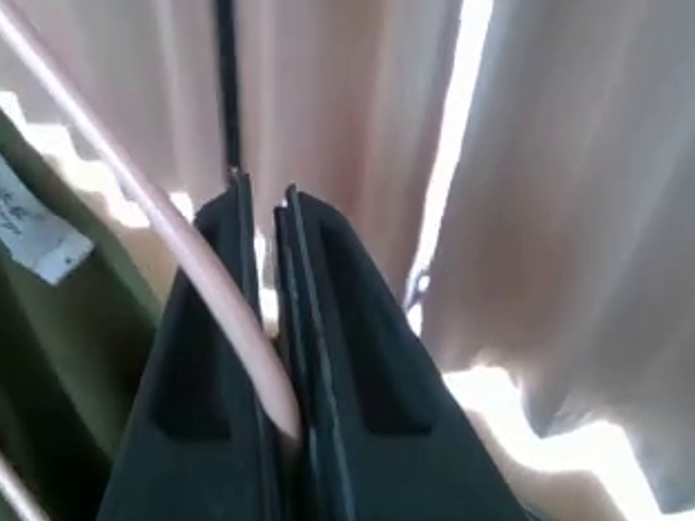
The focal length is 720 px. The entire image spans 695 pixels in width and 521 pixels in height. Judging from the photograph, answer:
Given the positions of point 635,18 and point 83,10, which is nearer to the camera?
point 635,18

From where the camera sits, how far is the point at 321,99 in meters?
0.81

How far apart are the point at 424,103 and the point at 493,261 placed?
0.754 ft

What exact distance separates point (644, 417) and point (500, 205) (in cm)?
39.3

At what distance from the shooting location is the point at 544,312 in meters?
0.95

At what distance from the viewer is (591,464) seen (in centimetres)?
106.9

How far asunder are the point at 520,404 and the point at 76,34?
2.702 ft

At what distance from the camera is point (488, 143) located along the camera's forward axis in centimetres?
76.2

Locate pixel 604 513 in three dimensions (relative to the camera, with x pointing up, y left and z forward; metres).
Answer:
(-0.332, -0.330, 1.033)

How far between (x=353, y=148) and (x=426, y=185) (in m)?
0.10

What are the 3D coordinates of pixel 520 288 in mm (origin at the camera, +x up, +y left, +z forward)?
(-33, -203, 936)

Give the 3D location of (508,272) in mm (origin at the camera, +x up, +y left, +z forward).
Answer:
(-14, -187, 917)

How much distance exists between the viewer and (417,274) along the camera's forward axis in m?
1.00

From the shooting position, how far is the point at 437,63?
0.73 metres

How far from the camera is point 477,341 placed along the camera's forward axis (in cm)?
106.1

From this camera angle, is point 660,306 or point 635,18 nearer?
point 635,18

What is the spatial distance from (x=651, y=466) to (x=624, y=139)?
53.7 cm

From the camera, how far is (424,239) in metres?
0.94

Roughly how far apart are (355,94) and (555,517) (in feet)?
2.06

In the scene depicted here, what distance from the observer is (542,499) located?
3.415 ft
